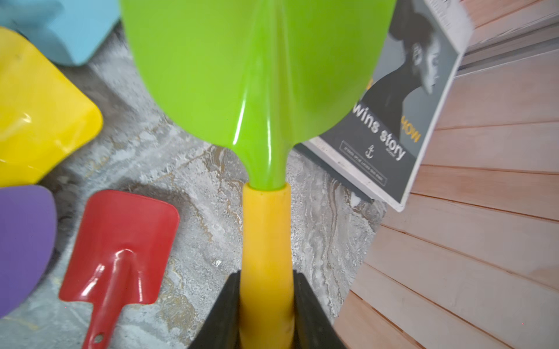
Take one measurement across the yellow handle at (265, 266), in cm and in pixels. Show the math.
Physical span: about 1.8 cm
Opposite edges: (242, 266), (292, 266)
Span in the image = 292 - 242 = 50 px
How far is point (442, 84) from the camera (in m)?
0.261
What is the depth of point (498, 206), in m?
0.247
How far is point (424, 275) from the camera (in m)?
0.267
